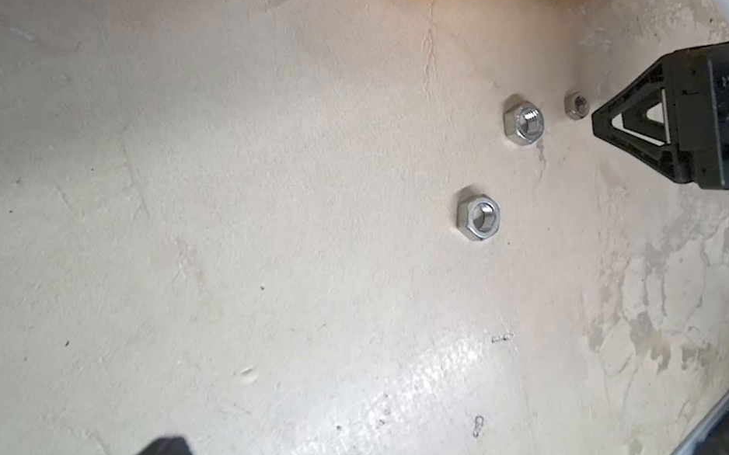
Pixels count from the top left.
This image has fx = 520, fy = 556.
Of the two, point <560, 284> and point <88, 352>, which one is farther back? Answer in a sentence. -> The farther one is point <560, 284>.
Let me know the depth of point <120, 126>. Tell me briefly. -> About 25.4 cm from the camera.
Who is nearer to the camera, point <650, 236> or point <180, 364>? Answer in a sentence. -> It's point <180, 364>.
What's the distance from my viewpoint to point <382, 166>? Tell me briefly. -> About 29.6 cm from the camera.
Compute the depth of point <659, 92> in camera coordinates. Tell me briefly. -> Somewhere near 27.2 cm.
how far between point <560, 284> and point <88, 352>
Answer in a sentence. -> That's roughly 26.1 cm.
